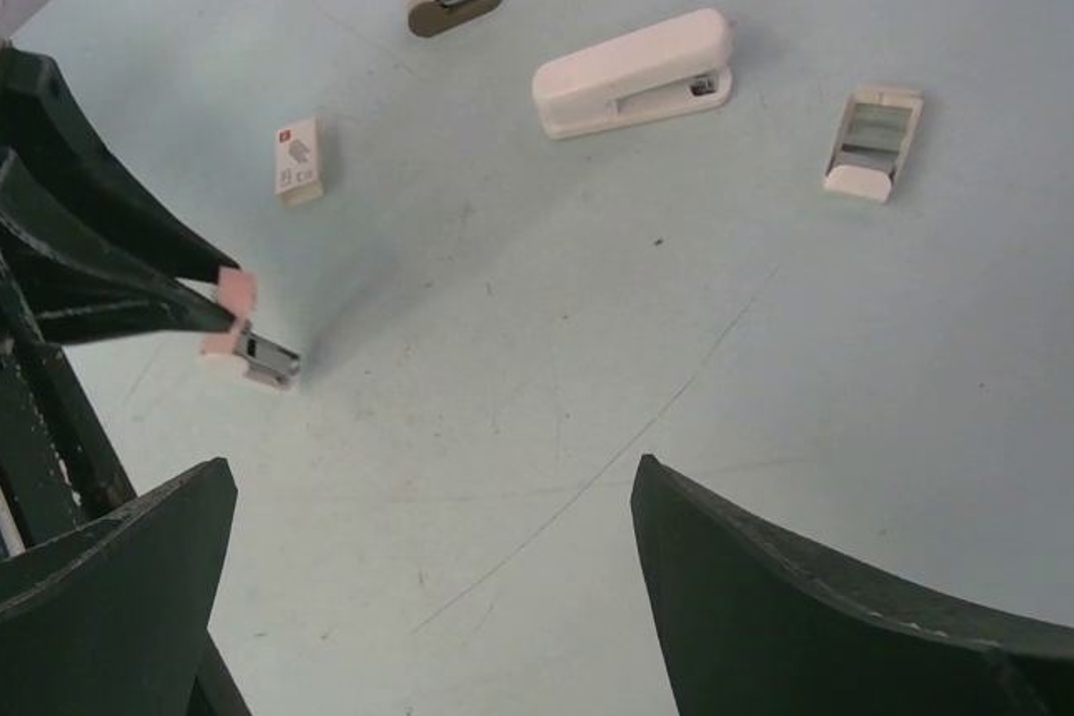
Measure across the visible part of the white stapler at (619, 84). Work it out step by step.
Actual size ≈ 10.2 cm
Opposite edges: (538, 110), (729, 51)
Size in the image = √((729 − 538)² + (110 − 51)²) = 200 px
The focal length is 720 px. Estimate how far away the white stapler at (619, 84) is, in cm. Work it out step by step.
Distance = focal length × actual size ÷ size in the image = 720 × 10.2 ÷ 200 = 36.7 cm
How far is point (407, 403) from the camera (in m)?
0.40
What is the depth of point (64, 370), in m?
0.51
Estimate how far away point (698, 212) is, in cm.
38.4
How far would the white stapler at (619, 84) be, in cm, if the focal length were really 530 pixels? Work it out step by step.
Distance = focal length × actual size ÷ size in the image = 530 × 10.2 ÷ 200 = 27.0 cm
